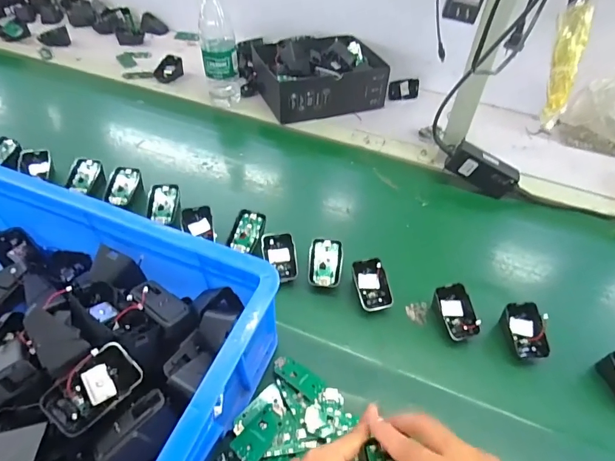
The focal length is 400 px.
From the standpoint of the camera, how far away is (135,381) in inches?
14.31

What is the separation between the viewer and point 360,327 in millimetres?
553

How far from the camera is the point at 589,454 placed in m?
0.41

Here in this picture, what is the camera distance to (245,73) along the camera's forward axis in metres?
0.91

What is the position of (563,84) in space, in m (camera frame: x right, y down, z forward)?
(0.155, -0.089, 0.242)

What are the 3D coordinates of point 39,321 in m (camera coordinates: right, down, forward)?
(-0.249, 0.084, 0.382)

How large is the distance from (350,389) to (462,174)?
408 mm

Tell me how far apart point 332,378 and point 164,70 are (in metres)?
0.79

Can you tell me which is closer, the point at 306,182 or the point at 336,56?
the point at 306,182

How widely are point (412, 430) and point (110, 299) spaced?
315 mm

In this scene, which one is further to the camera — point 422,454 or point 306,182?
point 306,182

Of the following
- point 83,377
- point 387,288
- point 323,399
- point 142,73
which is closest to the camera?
point 83,377

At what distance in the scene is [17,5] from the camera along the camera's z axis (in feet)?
3.79

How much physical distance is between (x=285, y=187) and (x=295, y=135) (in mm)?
144

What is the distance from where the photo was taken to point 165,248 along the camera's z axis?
426mm

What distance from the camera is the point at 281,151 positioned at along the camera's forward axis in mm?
771

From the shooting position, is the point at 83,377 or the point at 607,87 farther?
the point at 607,87

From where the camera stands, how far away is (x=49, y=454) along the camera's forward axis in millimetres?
334

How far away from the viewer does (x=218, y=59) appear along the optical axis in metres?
0.78

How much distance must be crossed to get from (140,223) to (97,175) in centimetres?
30.5

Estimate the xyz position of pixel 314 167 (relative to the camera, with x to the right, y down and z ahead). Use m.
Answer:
(0.013, -0.115, 0.741)

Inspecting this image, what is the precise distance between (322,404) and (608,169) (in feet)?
2.32

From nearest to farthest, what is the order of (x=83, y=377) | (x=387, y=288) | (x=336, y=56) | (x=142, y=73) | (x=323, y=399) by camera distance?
(x=83, y=377), (x=323, y=399), (x=387, y=288), (x=336, y=56), (x=142, y=73)
